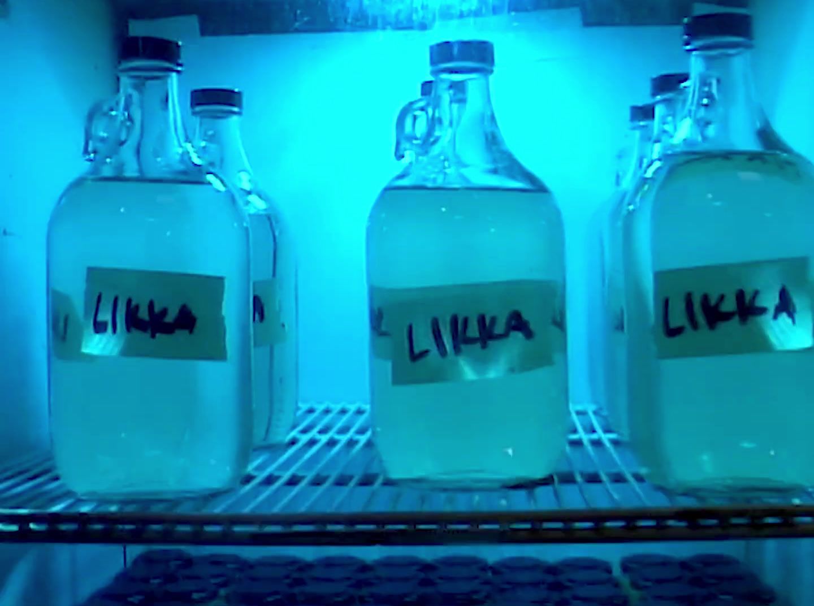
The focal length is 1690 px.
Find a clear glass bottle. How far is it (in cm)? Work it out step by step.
Pixel: (148, 304)
Edges: (142, 37), (151, 497)
Apparent size = sqrt((151 - 142)**2 + (497 - 37)**2) = 460 px
Real size ~ 28.2 cm
Depth = focal length * real size / apparent size = 1690 * 28.2 / 460 = 103.6 cm
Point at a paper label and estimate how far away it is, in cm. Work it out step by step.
Pixel: (466, 329)
Edges: (372, 336), (562, 324)
Apparent size = sqrt((562 - 372)**2 + (336 - 324)**2) = 190 px
Real size ~ 11.4 cm
Depth = focal length * real size / apparent size = 1690 * 11.4 / 190 = 101.4 cm
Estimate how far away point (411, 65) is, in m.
1.357
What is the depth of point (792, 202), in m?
1.005
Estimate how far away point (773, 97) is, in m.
1.276
